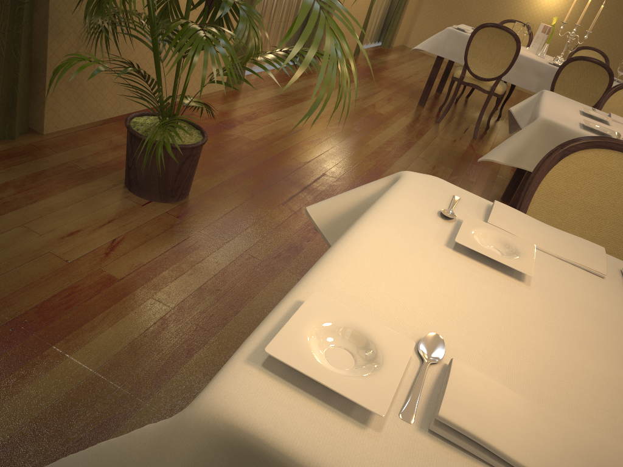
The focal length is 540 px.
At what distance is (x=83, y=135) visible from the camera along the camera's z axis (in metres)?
2.70

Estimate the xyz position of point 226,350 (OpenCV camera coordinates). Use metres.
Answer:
(-0.27, 0.37, 1.73)

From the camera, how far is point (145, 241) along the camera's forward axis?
6.88ft

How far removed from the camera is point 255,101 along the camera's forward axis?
13.0ft

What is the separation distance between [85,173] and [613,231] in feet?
6.80

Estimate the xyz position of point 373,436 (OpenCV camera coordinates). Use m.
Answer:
(0.07, 0.23, 0.61)

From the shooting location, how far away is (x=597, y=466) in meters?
0.64

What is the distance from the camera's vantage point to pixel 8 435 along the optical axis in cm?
128

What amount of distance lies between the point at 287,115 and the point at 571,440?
3439mm

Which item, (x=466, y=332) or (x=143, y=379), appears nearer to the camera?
(x=466, y=332)

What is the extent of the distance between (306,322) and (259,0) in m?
1.22

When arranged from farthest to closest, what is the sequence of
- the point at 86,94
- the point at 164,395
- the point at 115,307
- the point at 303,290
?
1. the point at 86,94
2. the point at 115,307
3. the point at 164,395
4. the point at 303,290

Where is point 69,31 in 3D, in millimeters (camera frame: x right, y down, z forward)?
(-1103, -918, 2455)

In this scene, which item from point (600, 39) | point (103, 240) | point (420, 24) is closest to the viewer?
point (103, 240)

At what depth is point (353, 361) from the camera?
2.32 feet

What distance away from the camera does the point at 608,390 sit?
820 millimetres

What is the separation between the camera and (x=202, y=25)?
190cm

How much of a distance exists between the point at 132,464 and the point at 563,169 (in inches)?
56.2

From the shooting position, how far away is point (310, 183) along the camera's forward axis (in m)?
3.01

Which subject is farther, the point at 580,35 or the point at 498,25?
the point at 580,35

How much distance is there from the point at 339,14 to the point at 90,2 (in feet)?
12.5

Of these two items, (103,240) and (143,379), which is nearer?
(143,379)

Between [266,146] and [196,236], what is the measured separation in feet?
3.94
